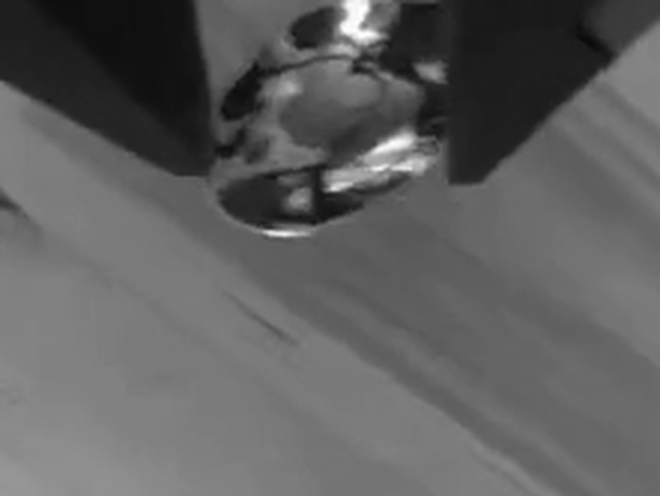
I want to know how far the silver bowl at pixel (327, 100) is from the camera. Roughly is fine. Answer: Around 16 cm.
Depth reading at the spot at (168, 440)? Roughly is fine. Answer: I'd say 17 cm.
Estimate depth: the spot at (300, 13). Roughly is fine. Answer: About 17 cm.
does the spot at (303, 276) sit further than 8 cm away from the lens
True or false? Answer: True
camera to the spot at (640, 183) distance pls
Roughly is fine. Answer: Its depth is about 17 cm.
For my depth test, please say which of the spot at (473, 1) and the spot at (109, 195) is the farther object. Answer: That would be the spot at (109, 195).
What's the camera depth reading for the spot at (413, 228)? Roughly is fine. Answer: Around 17 cm.
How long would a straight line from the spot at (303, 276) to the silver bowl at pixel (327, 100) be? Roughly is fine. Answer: It comes to 3 cm.
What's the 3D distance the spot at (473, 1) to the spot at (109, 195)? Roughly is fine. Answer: I get 11 cm.
